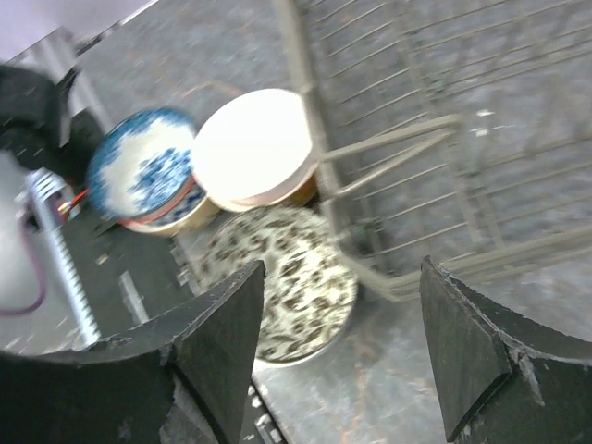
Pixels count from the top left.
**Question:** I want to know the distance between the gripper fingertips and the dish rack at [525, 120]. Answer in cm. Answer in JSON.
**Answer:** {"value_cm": 35}

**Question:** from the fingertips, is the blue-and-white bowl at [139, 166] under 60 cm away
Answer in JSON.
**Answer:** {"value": true}

